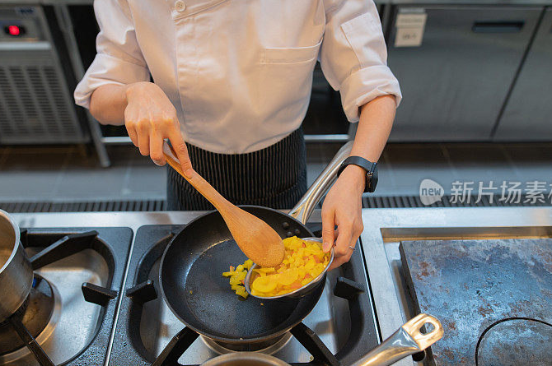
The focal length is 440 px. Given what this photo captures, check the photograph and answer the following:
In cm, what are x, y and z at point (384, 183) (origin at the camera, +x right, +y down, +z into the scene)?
(66, 1, 269)

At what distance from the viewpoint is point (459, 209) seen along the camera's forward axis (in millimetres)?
1136

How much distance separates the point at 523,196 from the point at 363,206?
3.18 ft

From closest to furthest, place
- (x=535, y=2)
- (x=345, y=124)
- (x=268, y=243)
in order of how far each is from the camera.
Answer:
(x=268, y=243) < (x=535, y=2) < (x=345, y=124)

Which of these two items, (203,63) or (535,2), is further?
(535,2)

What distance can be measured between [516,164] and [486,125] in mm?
328

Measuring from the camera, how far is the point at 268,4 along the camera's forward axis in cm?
104

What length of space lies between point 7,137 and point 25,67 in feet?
2.01

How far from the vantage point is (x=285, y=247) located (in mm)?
943

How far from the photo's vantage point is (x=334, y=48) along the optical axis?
111 cm

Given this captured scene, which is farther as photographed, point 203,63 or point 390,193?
point 390,193

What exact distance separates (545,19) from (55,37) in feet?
8.54

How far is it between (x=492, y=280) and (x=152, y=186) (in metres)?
2.12

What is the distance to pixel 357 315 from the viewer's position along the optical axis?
0.89 m

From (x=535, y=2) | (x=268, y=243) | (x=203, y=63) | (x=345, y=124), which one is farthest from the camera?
(x=345, y=124)

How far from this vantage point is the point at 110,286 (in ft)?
3.04

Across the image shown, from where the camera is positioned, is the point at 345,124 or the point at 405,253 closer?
the point at 405,253

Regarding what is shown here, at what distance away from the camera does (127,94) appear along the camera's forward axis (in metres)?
0.93

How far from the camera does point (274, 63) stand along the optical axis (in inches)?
42.8

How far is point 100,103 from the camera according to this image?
1.03m

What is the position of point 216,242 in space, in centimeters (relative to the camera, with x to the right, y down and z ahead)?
(-14, 14, 101)

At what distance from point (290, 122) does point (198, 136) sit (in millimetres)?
257

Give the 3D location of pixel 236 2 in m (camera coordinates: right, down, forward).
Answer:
(-0.09, -0.42, 1.02)
